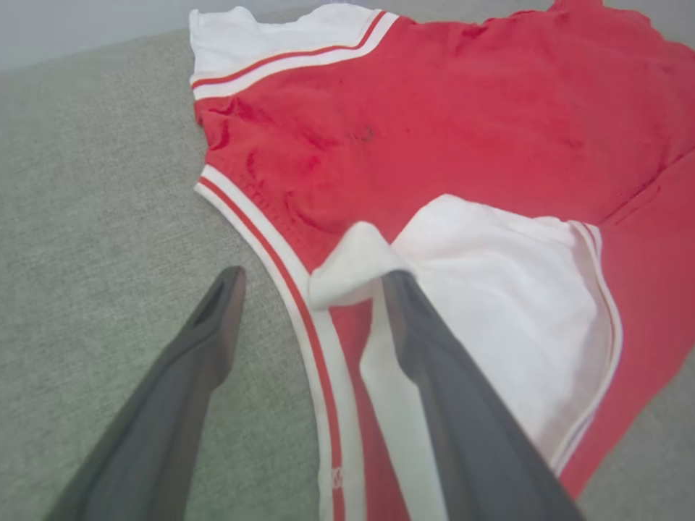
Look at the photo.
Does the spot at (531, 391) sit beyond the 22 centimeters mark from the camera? Nope.
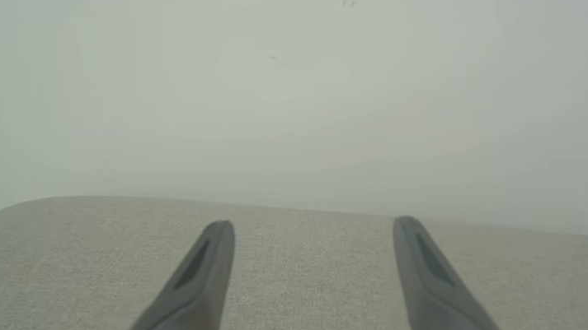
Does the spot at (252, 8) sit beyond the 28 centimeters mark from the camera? Yep.
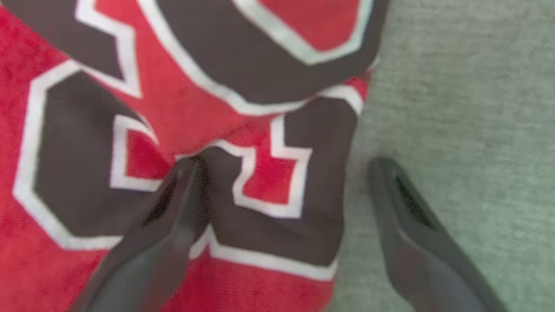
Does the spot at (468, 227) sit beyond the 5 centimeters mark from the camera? Yep.
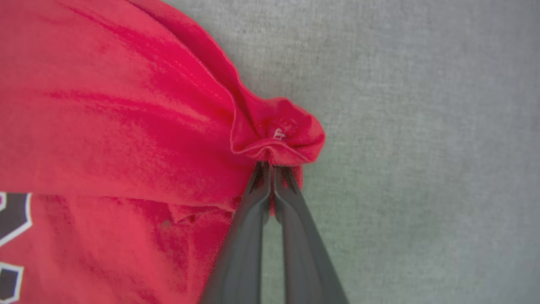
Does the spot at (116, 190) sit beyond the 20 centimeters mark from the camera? Nope.
